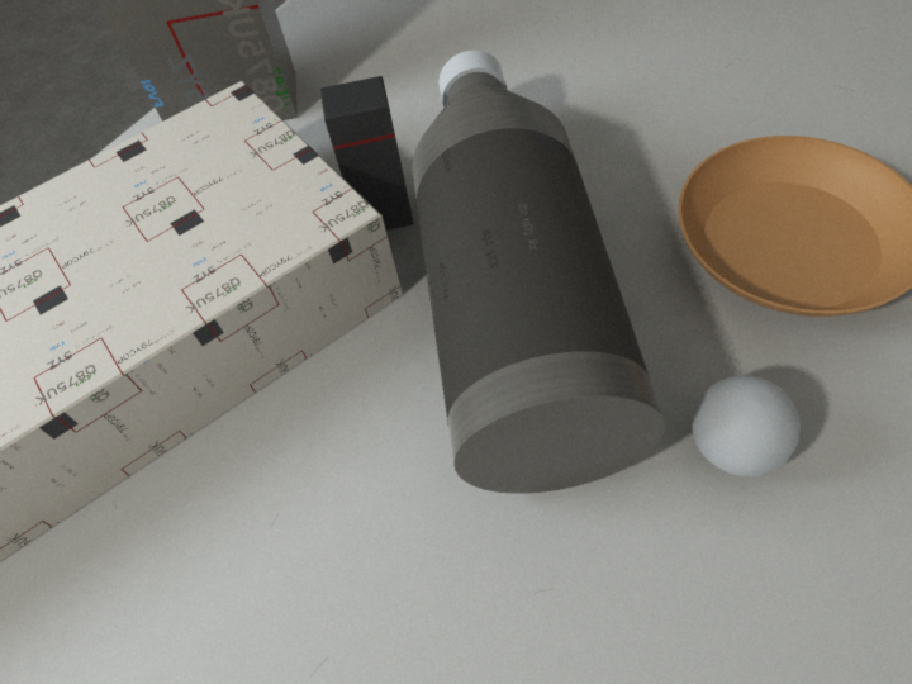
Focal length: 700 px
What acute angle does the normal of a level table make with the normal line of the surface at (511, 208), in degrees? 2°
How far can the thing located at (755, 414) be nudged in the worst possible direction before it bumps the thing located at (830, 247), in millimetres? 34 mm
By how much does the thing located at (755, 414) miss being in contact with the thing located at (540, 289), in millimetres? 17 mm
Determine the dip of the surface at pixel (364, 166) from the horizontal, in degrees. 90°
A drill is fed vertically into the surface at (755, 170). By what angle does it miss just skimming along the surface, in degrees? 45°
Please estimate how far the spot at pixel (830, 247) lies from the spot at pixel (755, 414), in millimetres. 109 mm
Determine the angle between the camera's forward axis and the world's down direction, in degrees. 34°
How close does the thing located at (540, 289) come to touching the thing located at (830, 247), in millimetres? 38 mm
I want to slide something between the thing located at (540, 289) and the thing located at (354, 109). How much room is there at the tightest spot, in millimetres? 5 mm
